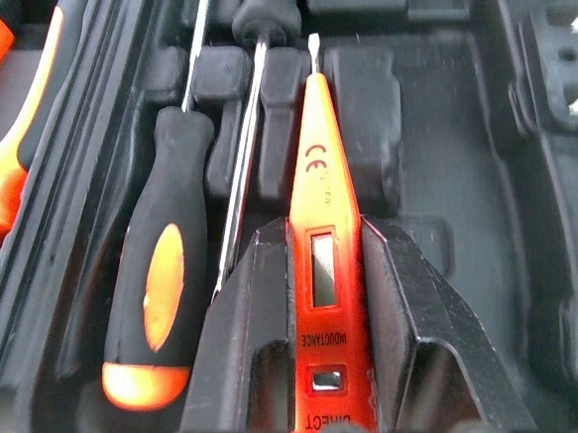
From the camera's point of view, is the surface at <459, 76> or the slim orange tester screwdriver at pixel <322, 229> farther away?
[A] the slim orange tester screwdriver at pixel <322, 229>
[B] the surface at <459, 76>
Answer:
B
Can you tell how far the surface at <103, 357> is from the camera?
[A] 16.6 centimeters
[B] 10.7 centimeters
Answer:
B
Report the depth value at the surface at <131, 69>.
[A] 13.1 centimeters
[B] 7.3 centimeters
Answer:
A
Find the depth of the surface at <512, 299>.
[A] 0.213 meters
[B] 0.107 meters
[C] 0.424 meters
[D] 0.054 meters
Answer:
B
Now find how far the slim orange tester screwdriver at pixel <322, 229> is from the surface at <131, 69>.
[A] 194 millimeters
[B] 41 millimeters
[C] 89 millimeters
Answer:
C
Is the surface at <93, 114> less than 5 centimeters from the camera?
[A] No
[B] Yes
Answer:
A
